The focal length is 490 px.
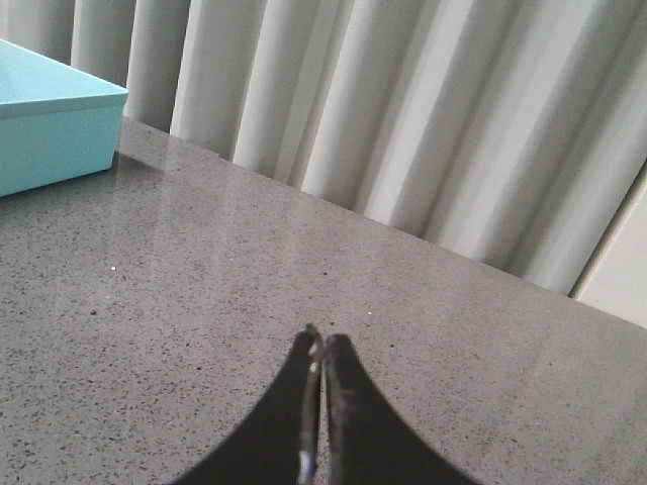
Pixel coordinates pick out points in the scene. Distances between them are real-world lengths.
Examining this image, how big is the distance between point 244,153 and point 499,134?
0.375 meters

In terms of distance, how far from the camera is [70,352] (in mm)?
349

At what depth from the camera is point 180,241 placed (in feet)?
1.712

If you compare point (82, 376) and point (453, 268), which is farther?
point (453, 268)

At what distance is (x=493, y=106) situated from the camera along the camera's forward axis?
0.656 meters

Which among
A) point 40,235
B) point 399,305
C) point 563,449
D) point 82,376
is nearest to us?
point 82,376

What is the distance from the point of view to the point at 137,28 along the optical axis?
762mm

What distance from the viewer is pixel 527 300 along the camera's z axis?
2.058 ft

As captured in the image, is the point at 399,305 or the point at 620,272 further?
the point at 620,272

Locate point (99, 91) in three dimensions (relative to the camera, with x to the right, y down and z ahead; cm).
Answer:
(-27.7, -17.1, 60.7)

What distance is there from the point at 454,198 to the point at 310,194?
0.694 ft

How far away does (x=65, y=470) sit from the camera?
0.274m

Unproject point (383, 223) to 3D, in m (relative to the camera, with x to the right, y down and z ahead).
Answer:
(0.083, -0.012, 0.725)

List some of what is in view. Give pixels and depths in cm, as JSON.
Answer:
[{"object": "blue box", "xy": [51, 126], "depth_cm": 51.0}, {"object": "curtain", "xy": [405, 122], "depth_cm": 67.8}]

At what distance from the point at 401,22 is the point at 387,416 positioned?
652 millimetres

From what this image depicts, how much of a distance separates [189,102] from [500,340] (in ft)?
1.847

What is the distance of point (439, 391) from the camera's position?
42.2cm

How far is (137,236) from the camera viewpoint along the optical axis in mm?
507
